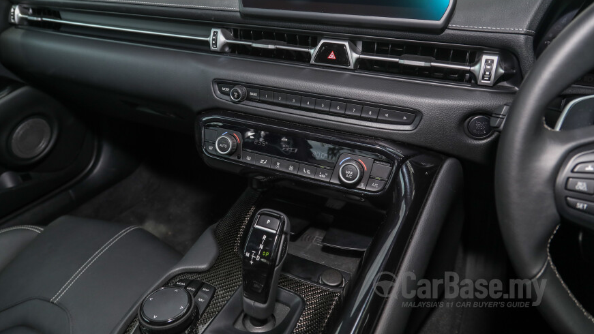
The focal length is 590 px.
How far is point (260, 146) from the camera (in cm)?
71.2
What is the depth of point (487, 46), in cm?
59.0
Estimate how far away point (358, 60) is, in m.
0.660
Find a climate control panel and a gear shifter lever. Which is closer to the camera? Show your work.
Climate control panel: at (297, 155), depth ≈ 68.9 cm
Gear shifter lever: at (263, 262), depth ≈ 56.8 cm
Compare the depths: 56.8 < 68.9
Answer: gear shifter lever
